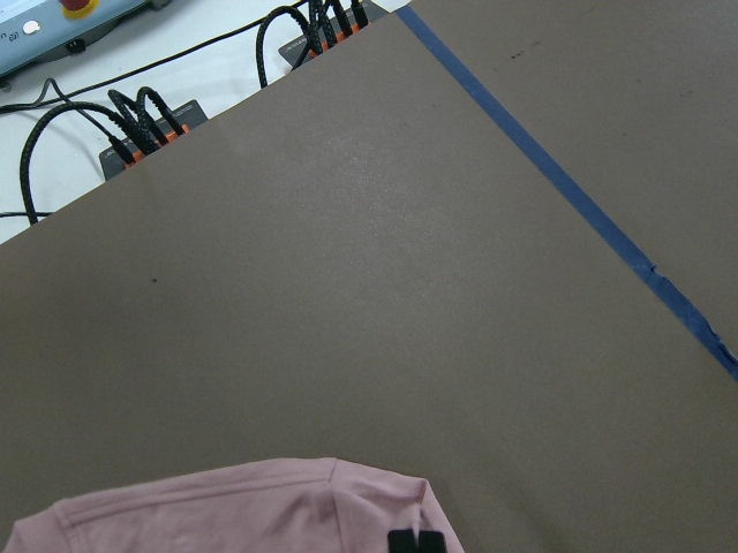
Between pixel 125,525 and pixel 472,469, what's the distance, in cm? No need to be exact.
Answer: About 16 cm.
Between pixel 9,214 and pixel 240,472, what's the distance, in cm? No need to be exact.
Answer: About 33 cm.
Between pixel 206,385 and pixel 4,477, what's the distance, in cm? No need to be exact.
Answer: About 11 cm.
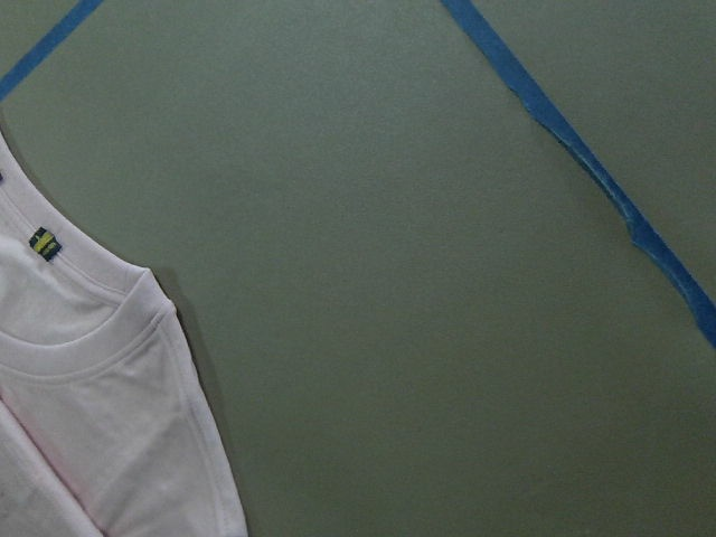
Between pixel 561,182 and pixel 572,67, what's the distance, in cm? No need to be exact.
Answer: About 5 cm.
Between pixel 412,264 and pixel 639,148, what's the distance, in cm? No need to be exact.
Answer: About 10 cm.
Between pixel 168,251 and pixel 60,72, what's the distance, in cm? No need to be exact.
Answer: About 12 cm.
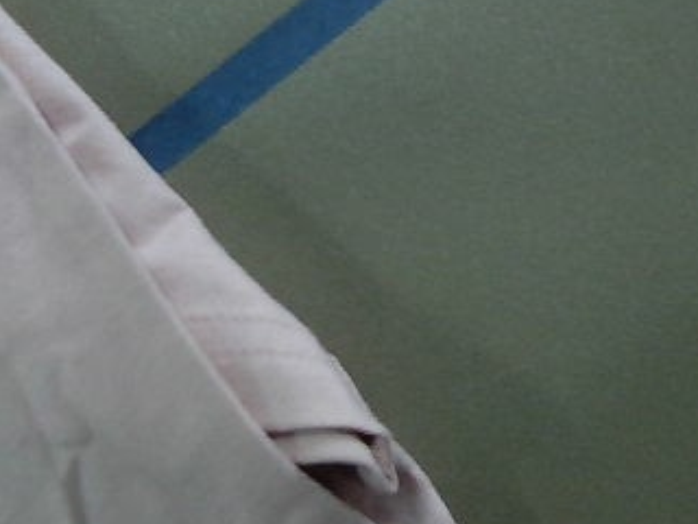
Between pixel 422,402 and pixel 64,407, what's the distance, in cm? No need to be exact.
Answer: About 6 cm.
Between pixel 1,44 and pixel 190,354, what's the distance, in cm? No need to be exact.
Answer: About 7 cm.
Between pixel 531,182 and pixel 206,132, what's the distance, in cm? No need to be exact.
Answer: About 6 cm.
